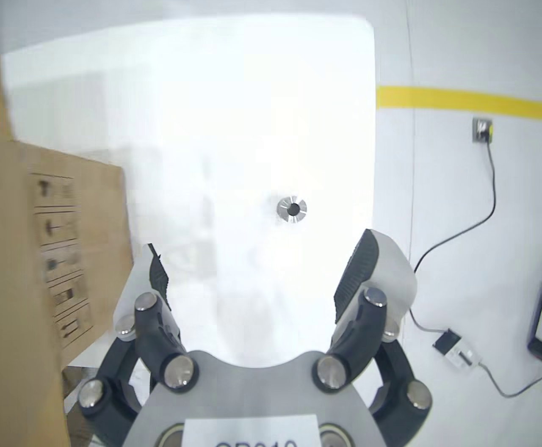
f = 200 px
Operator: I'd like the distance from the camera to point (419,297). In meters, please. Number only.
Robot: 0.967
Operator: In this image, which is closer: point (162,348) or point (211,218)?
Robot: point (162,348)
Operator: Who's closer to the camera, point (233,210) or point (460,137)?
Robot: point (233,210)
Operator: quick check: point (423,322) or point (264,302) closer to cam?
Robot: point (264,302)
